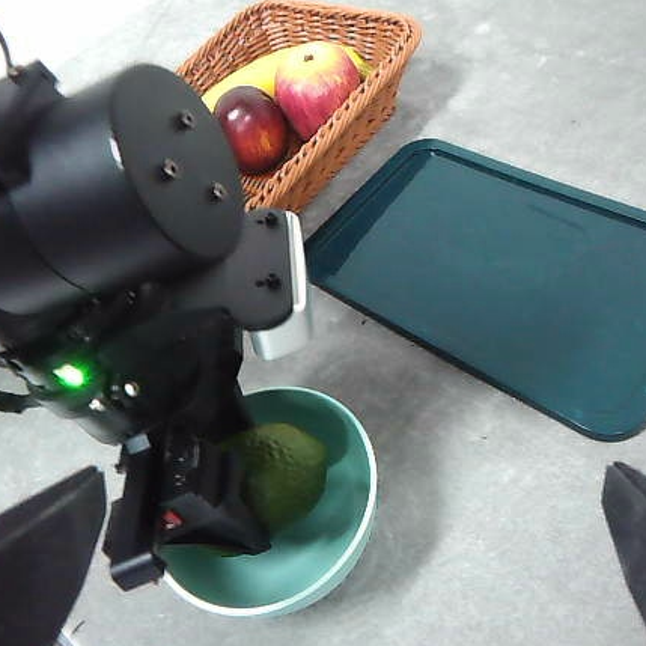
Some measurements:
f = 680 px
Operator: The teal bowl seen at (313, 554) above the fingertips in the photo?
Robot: no
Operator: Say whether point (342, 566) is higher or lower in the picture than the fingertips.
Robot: lower
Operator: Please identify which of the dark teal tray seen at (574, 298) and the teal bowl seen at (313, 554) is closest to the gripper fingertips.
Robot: teal bowl
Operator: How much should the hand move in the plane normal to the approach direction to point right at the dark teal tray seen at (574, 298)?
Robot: right by 13.9 cm, then down by 6.9 cm
